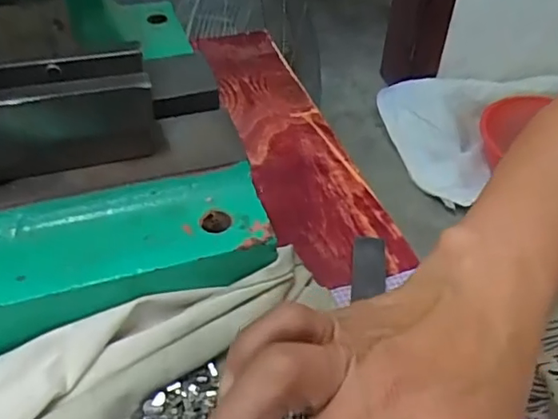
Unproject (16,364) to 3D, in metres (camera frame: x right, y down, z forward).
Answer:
(-0.110, 0.065, 0.234)

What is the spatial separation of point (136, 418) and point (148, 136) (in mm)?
129

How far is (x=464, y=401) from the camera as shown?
17.4 cm

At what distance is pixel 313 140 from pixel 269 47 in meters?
0.126

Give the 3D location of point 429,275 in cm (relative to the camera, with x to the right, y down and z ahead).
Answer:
(6.0, 2.6, 22.4)

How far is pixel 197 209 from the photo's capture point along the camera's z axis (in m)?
0.272

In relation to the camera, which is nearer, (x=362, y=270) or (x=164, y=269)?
(x=164, y=269)

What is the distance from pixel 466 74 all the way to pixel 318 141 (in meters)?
1.410

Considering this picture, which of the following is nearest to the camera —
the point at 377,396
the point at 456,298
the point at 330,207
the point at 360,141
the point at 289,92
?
the point at 377,396

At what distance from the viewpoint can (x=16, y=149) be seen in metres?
0.251

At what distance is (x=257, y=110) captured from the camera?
1.393 feet

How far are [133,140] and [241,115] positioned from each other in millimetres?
165

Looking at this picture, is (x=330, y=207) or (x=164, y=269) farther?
(x=330, y=207)

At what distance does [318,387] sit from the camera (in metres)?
0.172

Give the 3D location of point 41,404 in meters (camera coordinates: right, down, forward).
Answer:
(-0.097, 0.079, 0.228)

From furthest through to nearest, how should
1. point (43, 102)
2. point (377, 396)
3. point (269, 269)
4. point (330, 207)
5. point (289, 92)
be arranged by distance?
point (289, 92) > point (330, 207) > point (269, 269) > point (43, 102) > point (377, 396)

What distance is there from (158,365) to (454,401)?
0.413 ft

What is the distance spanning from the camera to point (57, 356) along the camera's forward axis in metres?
0.239

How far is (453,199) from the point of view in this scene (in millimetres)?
1391

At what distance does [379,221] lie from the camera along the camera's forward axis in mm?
352

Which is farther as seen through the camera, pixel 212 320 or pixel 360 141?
pixel 360 141

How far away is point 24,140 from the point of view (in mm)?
248
